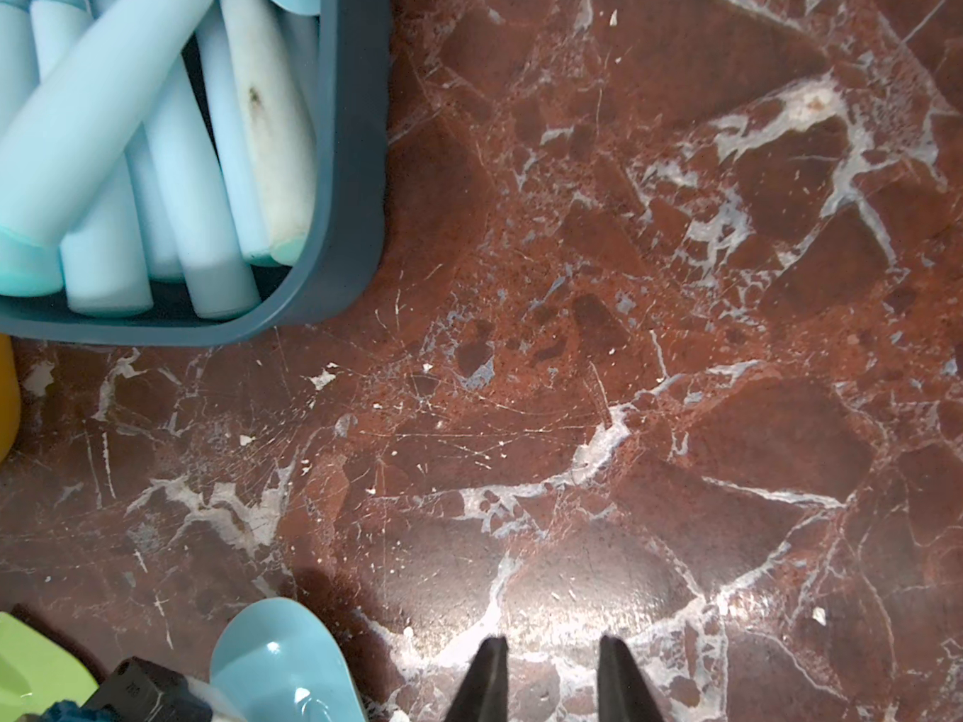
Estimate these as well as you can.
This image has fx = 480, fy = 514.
jaw alignment to the blue shovel: left by 13.3 cm; down by 13.0 cm
